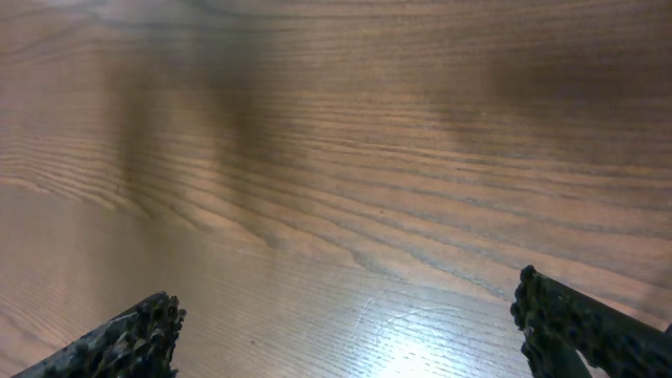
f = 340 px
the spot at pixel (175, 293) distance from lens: 339 mm
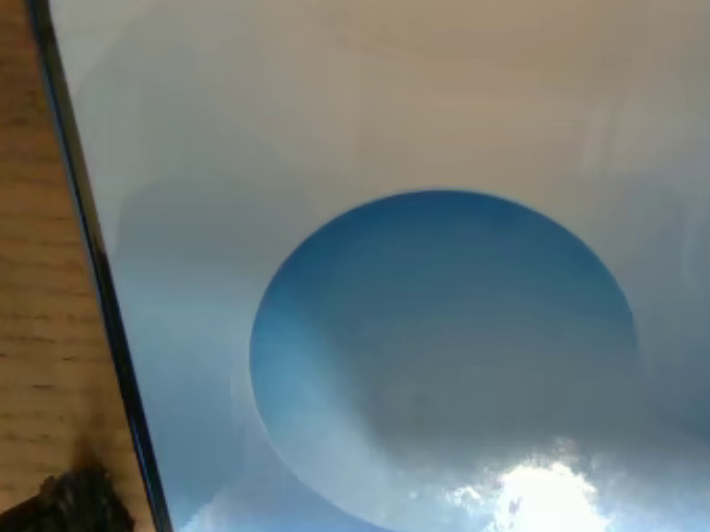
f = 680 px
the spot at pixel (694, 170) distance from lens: 64 mm
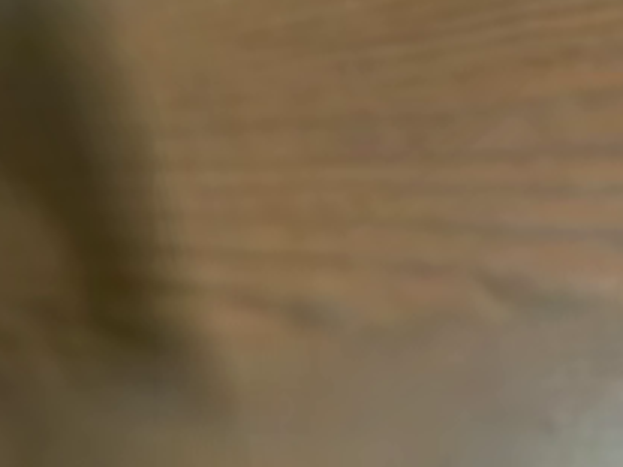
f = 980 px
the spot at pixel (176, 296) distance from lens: 390 mm
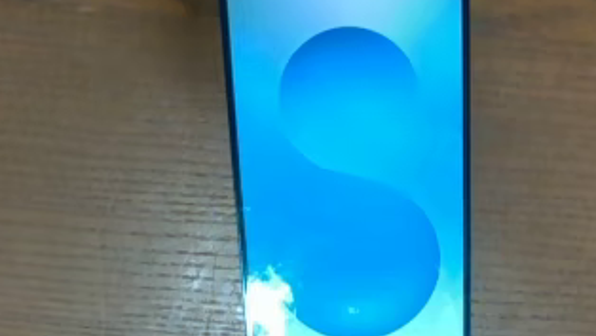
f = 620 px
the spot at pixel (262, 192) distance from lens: 198 mm
